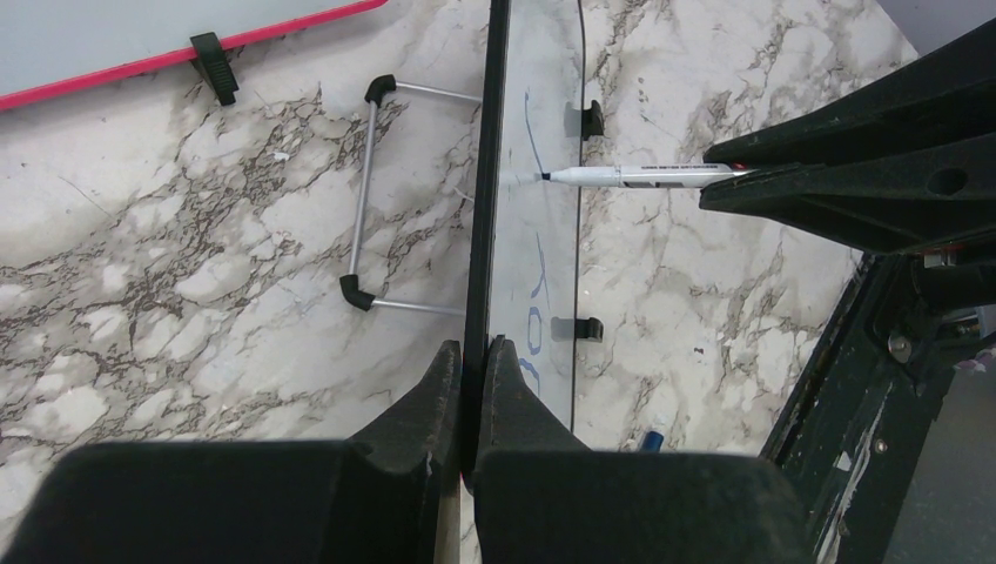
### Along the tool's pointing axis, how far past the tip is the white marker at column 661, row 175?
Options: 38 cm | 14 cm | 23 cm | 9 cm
9 cm

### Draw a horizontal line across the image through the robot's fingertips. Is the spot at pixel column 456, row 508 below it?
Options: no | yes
yes

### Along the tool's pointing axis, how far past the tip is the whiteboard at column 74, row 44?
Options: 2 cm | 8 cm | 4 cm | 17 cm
17 cm

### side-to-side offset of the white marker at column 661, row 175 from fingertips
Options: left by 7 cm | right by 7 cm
right by 7 cm

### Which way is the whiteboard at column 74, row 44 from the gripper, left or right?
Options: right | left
left

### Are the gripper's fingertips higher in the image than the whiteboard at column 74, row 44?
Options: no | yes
no

